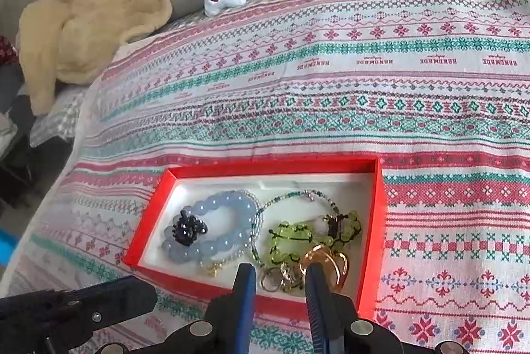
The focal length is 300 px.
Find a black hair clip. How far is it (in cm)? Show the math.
Pixel: (189, 229)
Edge pixels: (175, 241), (197, 217)
Size in the image = sqrt((197 - 175)^2 + (241 - 217)^2) = 33 px
Actual size: about 2.4 cm
Distance = focal length * actual size / size in the image = 300 * 2.4 / 33 = 21.8 cm
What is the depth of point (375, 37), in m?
0.29
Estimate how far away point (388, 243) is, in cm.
19.2
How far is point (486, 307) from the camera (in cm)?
13.5
